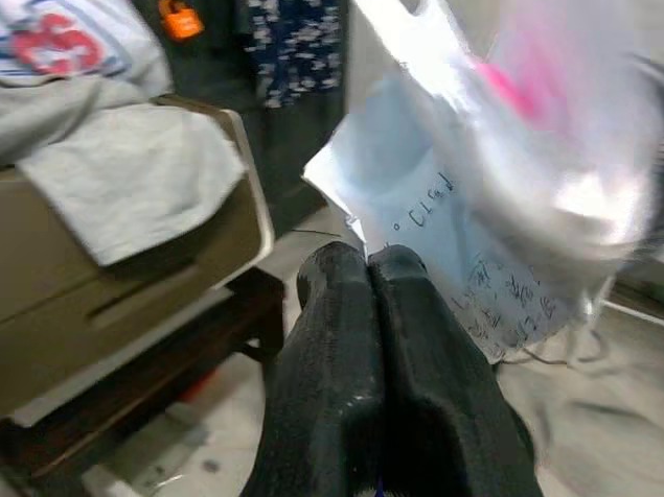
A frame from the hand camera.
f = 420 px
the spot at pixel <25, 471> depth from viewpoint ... 438mm
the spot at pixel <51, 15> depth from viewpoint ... 436mm
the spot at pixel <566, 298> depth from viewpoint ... 101mm
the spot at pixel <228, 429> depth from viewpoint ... 910mm
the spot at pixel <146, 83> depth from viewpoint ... 535mm
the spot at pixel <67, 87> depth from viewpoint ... 399mm
